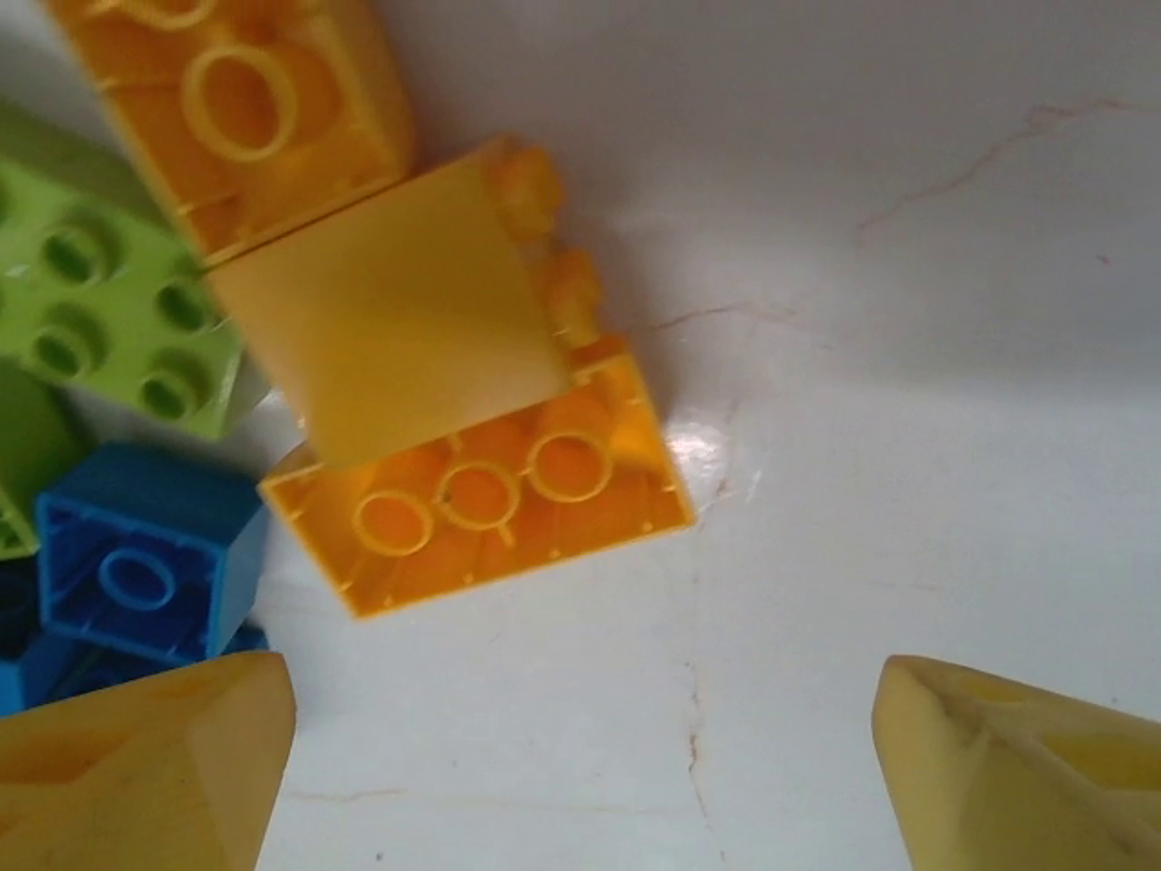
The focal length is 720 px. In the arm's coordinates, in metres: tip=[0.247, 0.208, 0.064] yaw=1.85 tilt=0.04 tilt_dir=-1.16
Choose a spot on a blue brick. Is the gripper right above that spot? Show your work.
Blue brick: at (151, 534)
Spot straight below the gripper: (593, 567)
Offset right in the image ≈ -0.078 m
Offset up in the image ≈ 0.000 m
Image right, in the arm's axes = (cos(yaw), sin(yaw)) = (cos(1.85), sin(1.85)) = (-0.276, 0.961)
Image up, in the arm's axes = (-sin(yaw), cos(yaw)) = (-0.961, -0.276)
Move = offset right * image right + offset up * image up = -0.078 * (-0.276, 0.961) + 0.000 * (-0.961, -0.276) = (0.022, -0.075) m
Target = tip + move = (0.247, 0.208) + (0.022, -0.075) = (0.269, 0.133) m
Length of the move = sqrt(0.022^2 + (-0.075)^2) = 0.078 m
Lined up (within 0.02 m)? 0.078 >= 0.02, so no
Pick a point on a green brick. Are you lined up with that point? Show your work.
Green brick: at (111, 316)
Spot straight below the gripper: (593, 567)
Offset right in the image ≈ -0.072 m
Offset up in the image ≈ 0.040 m
Image right, in the arm's axes = (cos(yaw), sin(yaw)) = (cos(1.85), sin(1.85)) = (-0.276, 0.961)
Image up, in the arm's axes = (-sin(yaw), cos(yaw)) = (-0.961, -0.276)
Move = offset right * image right + offset up * image up = -0.072 * (-0.276, 0.961) + 0.040 * (-0.961, -0.276) = (-0.019, -0.080) m
Target = tip + move = (0.247, 0.208) + (-0.019, -0.080) = (0.228, 0.128) m
Length of the move = sqrt((-0.019)^2 + (-0.080)^2) = 0.082 m
Lined up (within 0.02 m)? 0.082 >= 0.02, so no
